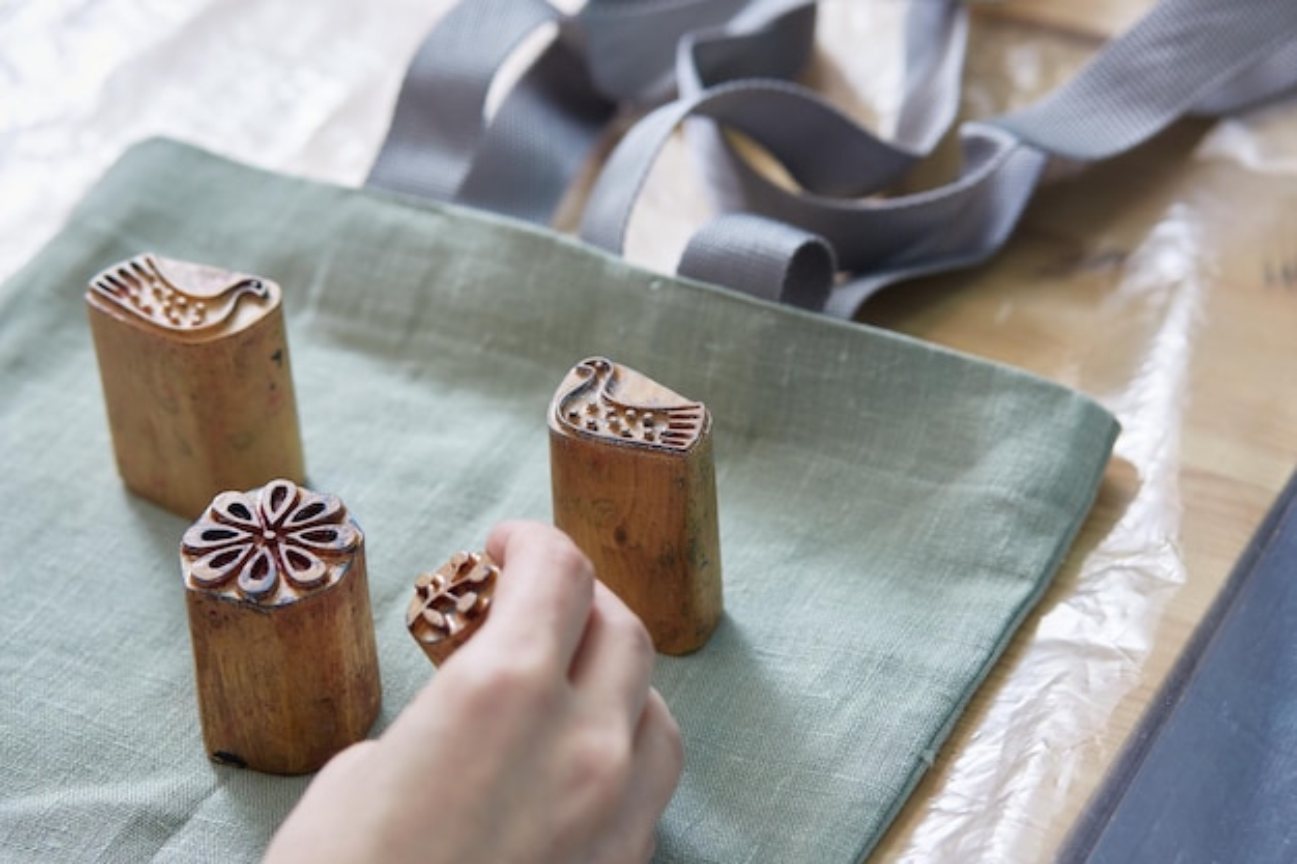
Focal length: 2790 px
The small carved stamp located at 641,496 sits 0.615 metres from the camera.
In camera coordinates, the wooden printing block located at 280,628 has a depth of 0.583 metres.
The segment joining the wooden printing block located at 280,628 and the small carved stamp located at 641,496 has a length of 0.086 metres.
